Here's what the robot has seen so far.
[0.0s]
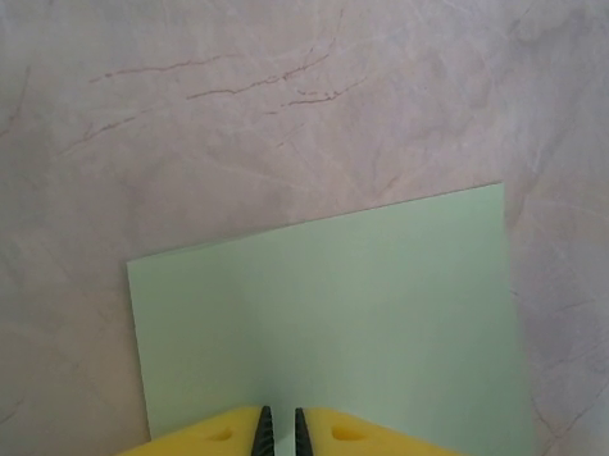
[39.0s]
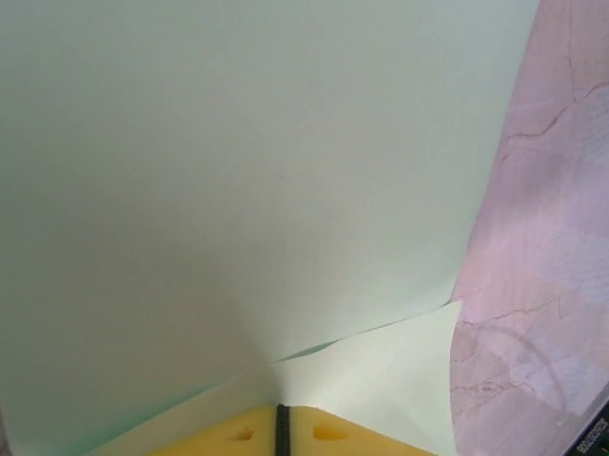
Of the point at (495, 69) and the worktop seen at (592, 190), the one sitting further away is the worktop seen at (592, 190).
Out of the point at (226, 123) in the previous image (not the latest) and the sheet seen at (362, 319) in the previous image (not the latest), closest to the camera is the point at (226, 123) in the previous image (not the latest).
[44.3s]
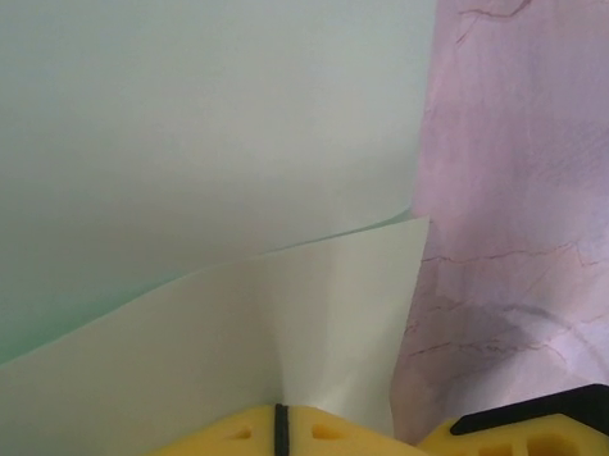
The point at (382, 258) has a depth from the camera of 10.1 cm.
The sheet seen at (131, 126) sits 6.0 cm from the camera.
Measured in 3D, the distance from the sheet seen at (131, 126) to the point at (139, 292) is 2.2 cm.
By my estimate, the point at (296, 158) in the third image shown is 7.9 cm from the camera.
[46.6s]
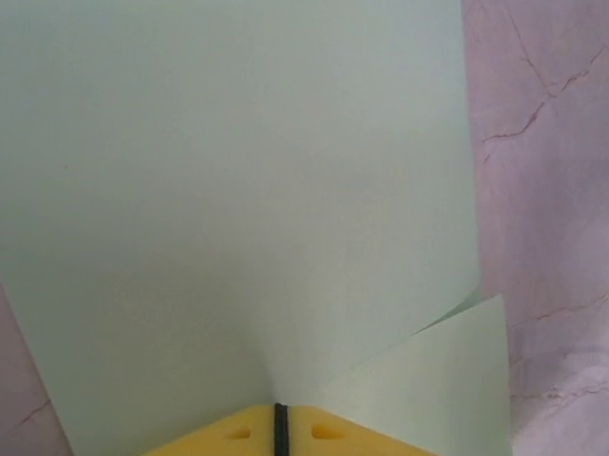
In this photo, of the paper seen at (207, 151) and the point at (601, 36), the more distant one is the point at (601, 36).
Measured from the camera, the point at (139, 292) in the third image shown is 6.7 cm away.
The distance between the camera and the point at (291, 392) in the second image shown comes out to 9.2 cm.
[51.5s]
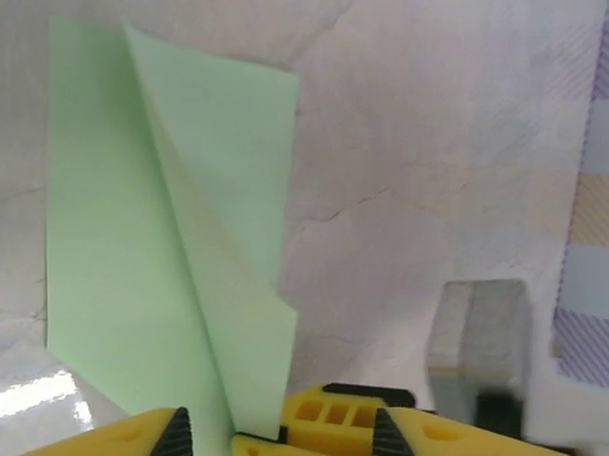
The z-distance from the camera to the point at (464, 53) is 31.1 cm.
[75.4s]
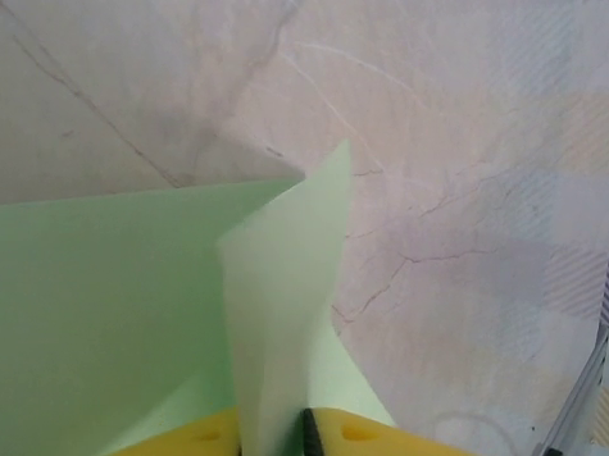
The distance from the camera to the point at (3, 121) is 6.9 cm.
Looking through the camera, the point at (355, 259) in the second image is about 9.2 cm away.
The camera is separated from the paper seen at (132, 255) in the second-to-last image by 15.6 cm.
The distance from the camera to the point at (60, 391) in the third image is 6.3 cm.
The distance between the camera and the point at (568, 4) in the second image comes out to 11.5 cm.
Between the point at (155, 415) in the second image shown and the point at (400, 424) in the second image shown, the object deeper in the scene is the point at (400, 424) in the second image shown.
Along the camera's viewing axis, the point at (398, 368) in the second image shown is 11.9 cm out.
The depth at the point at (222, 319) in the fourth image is 8.5 cm.
